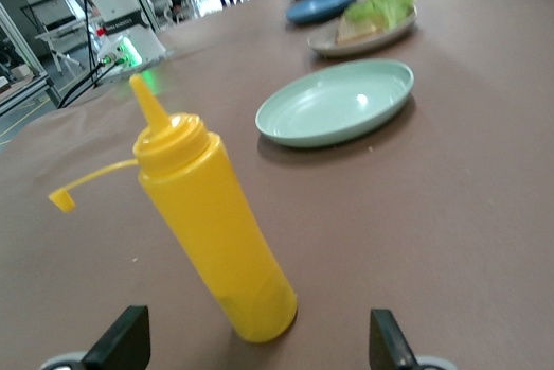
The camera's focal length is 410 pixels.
Please give the three-axis offset from the jaws to the bottle.
Options: left 1.5 in; up 2.1 in; forward 1.6 in | right 1.5 in; down 2.1 in; forward 1.6 in | left 1.5 in; down 2.1 in; forward 1.6 in | right 1.5 in; up 2.1 in; forward 1.6 in

left 1.5 in; up 2.1 in; forward 1.6 in

Shift the hand to face the plate at 337,104: how much over and up or down?
Options: right 3.0 in; up 4.0 in | left 3.0 in; up 4.0 in | left 3.0 in; down 4.0 in | right 3.0 in; down 4.0 in

right 3.0 in; up 4.0 in

Project the fingertip-to-plate at 337,104 vector onto the approach axis: how long is it?
Options: 9.6 in | 14.7 in

14.7 in

